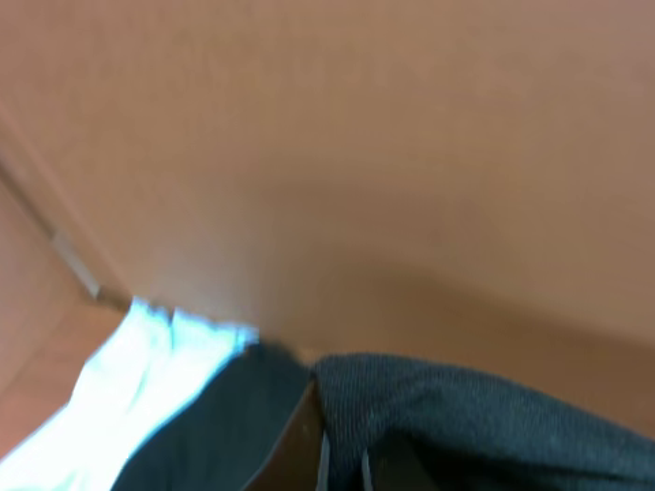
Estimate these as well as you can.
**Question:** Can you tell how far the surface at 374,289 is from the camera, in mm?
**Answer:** 492

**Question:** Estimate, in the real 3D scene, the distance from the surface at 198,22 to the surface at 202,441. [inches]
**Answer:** 18.6

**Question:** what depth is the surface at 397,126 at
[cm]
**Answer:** 31.7

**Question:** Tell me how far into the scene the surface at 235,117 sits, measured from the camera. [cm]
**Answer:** 35.0

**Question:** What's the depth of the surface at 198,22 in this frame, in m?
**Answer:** 0.296

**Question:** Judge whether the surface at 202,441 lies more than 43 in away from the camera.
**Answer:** no

